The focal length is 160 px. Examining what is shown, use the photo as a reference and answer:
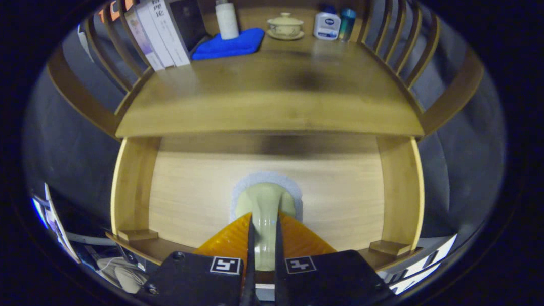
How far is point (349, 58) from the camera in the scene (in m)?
0.26

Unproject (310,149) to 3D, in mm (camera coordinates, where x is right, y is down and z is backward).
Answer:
(75, -8, -307)

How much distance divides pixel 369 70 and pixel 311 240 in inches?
13.35

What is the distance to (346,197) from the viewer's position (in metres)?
0.27

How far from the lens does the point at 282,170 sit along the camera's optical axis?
294mm

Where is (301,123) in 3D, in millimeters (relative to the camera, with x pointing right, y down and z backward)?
(35, -40, -188)

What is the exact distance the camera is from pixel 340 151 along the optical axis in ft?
0.99

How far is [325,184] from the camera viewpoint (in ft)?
0.92

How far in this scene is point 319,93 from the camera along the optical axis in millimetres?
208

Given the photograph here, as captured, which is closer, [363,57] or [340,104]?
[340,104]

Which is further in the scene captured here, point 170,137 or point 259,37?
point 170,137

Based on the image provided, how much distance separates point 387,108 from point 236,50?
296 mm

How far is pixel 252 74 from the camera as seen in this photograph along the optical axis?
0.23 meters

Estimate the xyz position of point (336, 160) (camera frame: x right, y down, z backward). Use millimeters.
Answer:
(125, 16, -296)

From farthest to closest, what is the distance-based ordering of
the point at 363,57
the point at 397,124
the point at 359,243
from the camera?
the point at 363,57
the point at 359,243
the point at 397,124

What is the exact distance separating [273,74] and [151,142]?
0.30 m

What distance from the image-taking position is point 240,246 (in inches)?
3.25

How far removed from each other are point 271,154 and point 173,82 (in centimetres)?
24.9

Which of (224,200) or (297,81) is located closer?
(297,81)

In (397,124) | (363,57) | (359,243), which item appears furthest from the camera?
(363,57)

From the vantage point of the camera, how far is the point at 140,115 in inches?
8.11

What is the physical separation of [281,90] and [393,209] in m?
0.31
